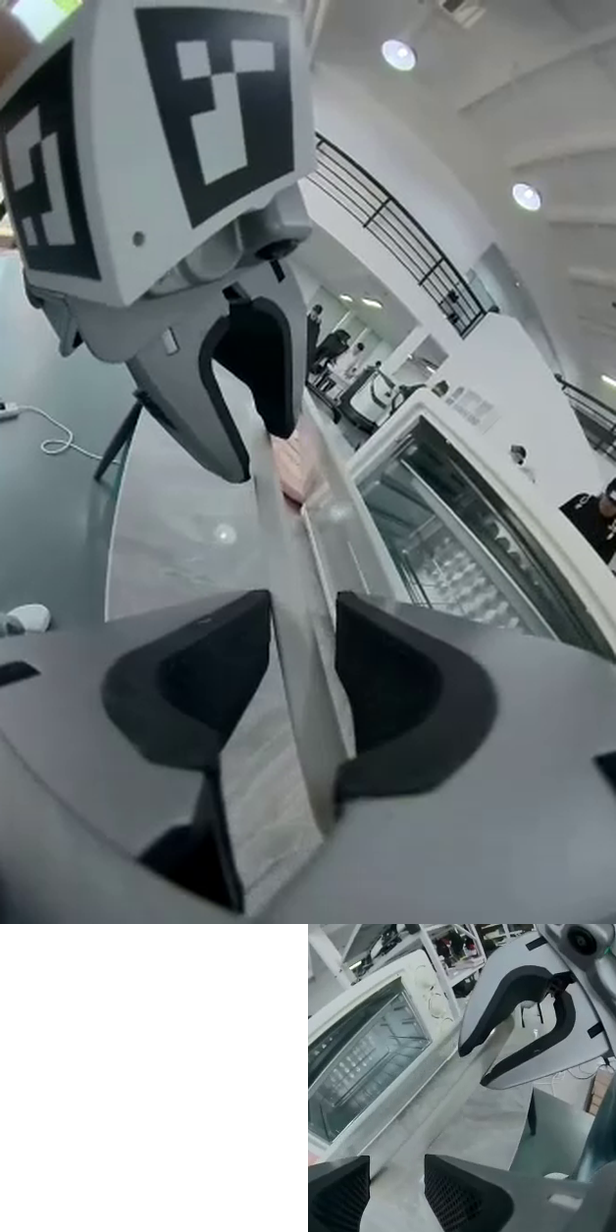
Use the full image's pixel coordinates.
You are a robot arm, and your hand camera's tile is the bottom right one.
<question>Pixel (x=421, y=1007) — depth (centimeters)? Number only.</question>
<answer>28.3</answer>
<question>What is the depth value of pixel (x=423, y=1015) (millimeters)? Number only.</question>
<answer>294</answer>
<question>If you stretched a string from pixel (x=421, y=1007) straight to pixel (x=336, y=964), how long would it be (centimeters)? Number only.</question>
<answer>279.8</answer>
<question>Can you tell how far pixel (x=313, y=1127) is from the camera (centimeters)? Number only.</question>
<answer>16.8</answer>
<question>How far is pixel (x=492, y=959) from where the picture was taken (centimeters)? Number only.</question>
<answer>10.1</answer>
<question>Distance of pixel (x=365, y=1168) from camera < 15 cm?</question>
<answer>Yes</answer>
